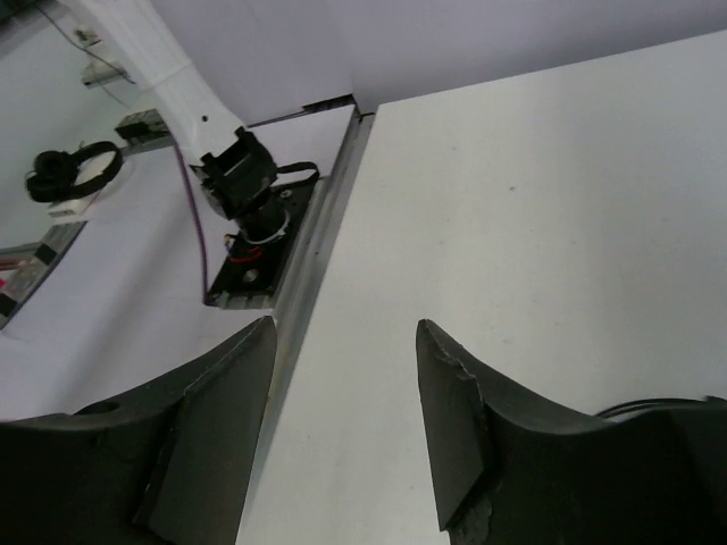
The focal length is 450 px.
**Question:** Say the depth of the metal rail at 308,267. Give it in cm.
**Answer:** 54.0 centimetres.

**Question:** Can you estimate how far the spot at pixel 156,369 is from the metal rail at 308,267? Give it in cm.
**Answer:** 21.3 centimetres.

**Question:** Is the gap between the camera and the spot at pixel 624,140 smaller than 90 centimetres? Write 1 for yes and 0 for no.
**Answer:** 1

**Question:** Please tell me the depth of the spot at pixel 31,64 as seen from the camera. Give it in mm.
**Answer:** 1907 millimetres.

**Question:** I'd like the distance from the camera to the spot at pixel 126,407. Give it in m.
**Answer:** 0.074 metres.

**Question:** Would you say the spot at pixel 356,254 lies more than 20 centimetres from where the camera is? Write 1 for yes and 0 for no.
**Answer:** 1

